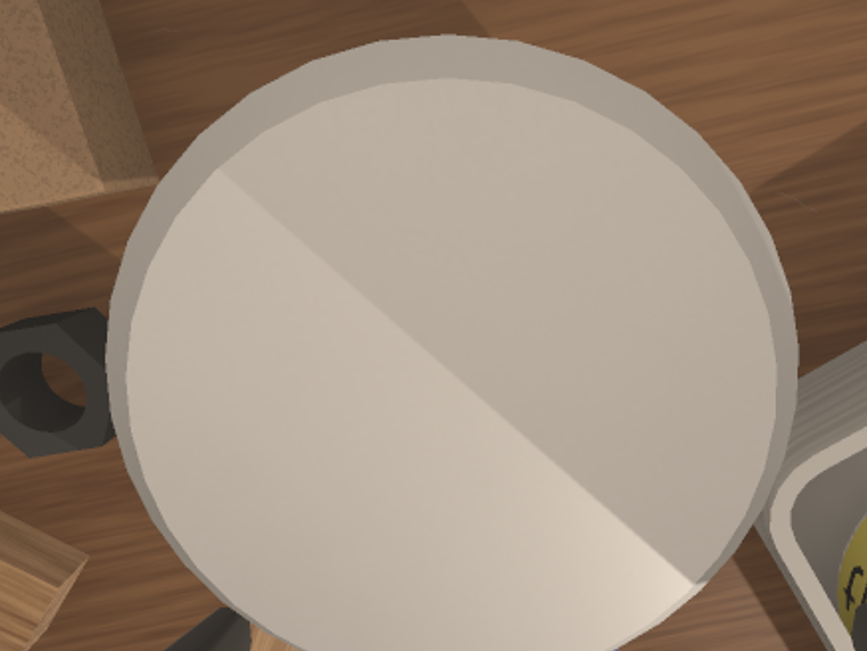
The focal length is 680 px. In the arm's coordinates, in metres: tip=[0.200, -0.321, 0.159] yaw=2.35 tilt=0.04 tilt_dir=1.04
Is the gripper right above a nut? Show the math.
Nut: at (26, 391)
Spot straight below the gripper: (523, 408)
Error right in the image ≈ -0.127 m
Error up in the image ≈ 0.008 m
Image right, in the arm's axes = (cos(yaw), sin(yaw)) = (cos(2.35), sin(2.35)) = (-0.703, 0.711)
Image up, in the arm's axes = (-sin(yaw), cos(yaw)) = (-0.711, -0.703)
Move = error right × image right + error up × image up = -0.127 × (-0.703, 0.711) + 0.008 × (-0.711, -0.703) = (0.084, -0.096) m
New position = tip + move = (0.200, -0.321) + (0.084, -0.096) = (0.284, -0.417) m
Distance to move = √(0.084² + (-0.096)²) = 0.128 m
Lined up (within 0.02 m)? 0.128 ≥ 0.02, so no
